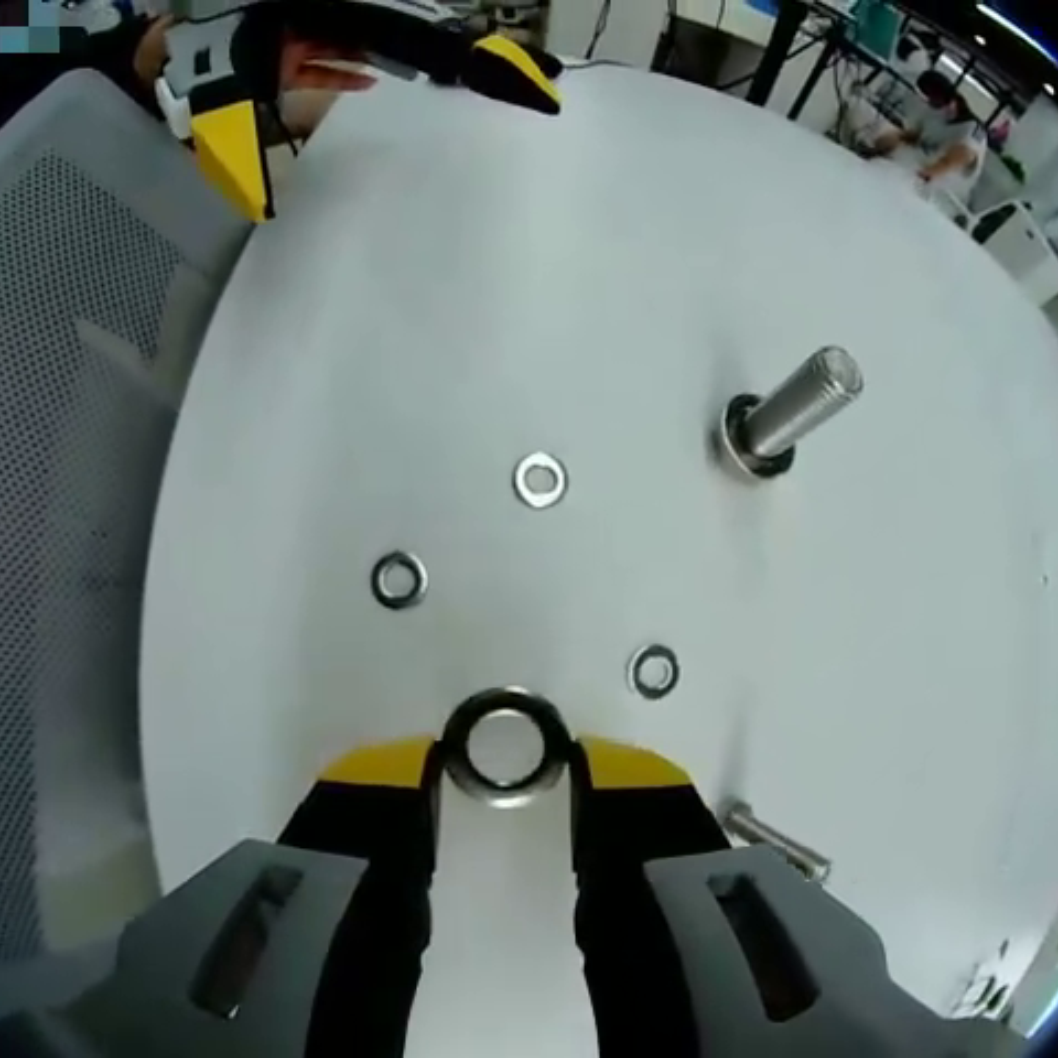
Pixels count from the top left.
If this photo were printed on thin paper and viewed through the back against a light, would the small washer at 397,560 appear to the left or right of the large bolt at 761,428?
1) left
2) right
2
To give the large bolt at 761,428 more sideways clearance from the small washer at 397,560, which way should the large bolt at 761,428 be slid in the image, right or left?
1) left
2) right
2
